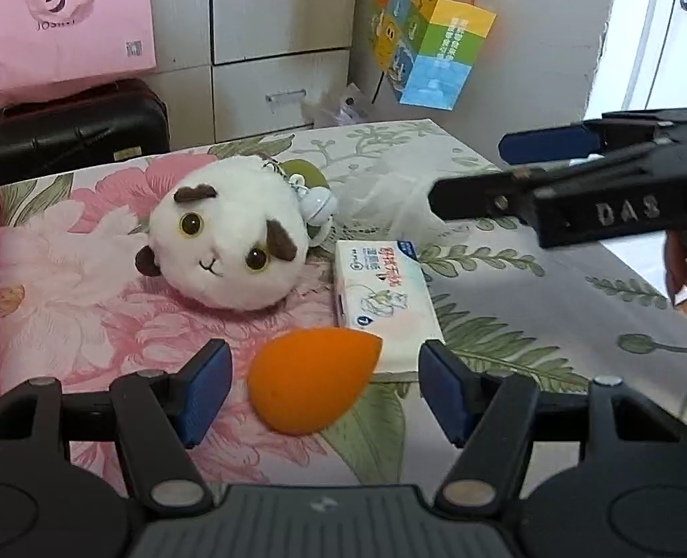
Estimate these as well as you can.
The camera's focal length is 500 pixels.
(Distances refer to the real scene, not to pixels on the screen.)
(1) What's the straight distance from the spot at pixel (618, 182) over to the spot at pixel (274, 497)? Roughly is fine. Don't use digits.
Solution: one hundred forty-one millimetres
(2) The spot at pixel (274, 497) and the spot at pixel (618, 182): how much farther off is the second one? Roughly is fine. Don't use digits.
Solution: eighty-three millimetres
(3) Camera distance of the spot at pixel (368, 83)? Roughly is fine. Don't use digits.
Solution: one thousand eighty-three millimetres
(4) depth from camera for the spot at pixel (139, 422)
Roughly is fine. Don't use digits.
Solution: eighty-three millimetres
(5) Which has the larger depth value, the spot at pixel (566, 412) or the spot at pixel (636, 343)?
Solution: the spot at pixel (636, 343)
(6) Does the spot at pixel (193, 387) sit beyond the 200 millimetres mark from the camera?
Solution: nope
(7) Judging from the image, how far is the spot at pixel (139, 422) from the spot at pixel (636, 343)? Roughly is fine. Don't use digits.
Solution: two hundred sixty-six millimetres
